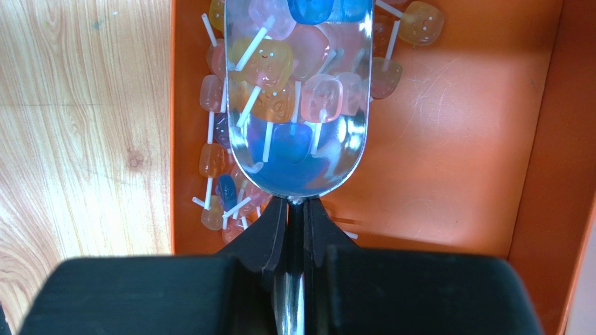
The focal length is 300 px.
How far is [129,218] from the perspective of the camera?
0.713 feet

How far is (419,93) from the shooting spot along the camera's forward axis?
0.594ft

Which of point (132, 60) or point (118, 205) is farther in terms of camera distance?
point (118, 205)

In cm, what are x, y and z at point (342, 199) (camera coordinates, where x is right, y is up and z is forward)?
(3.3, -2.2, 20.2)

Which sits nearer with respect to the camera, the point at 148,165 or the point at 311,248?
the point at 311,248

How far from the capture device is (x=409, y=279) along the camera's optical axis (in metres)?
0.032

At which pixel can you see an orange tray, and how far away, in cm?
(447, 153), 19.0 cm

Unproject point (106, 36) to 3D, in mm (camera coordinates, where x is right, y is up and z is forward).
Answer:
(-119, 82, 188)

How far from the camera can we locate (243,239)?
0.089 meters

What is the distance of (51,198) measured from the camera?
209 mm

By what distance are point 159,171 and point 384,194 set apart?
15.6cm

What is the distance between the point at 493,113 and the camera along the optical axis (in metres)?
0.181

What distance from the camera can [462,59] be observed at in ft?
0.580

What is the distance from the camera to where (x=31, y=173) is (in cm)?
20.3

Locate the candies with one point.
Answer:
(213, 175)

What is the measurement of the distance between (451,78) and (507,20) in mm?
40

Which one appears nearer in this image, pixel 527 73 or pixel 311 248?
pixel 311 248

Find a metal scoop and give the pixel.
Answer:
[297, 150]

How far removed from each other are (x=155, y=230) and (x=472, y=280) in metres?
0.228

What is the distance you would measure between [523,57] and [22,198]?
33.3cm
